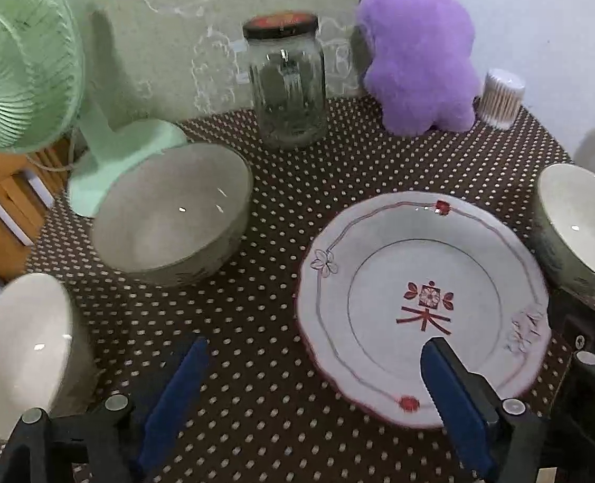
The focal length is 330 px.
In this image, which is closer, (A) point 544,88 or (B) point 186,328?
(B) point 186,328

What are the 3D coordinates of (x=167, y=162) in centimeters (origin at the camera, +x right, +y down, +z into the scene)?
(-10.9, -6.6, 25.1)

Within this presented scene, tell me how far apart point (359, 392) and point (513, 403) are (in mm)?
103

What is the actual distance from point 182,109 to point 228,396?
1.261 feet

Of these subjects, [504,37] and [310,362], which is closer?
[310,362]

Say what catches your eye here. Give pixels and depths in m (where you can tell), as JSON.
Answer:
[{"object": "green fan", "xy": [5, 62]}, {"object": "dotted brown table", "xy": [268, 437], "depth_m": 0.174}]

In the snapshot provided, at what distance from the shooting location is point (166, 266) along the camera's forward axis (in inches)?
6.96

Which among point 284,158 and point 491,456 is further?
point 284,158

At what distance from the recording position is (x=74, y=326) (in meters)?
0.158

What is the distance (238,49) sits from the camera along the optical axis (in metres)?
0.358

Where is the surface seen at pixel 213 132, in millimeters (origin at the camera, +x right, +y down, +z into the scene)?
(-109, -140, 390)

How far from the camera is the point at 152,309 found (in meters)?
0.238

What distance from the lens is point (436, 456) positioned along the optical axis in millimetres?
153

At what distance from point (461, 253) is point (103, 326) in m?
0.298

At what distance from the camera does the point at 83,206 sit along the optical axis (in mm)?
320

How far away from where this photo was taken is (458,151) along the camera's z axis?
1.063ft

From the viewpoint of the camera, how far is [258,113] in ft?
1.031

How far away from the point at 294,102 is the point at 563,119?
55.5 centimetres
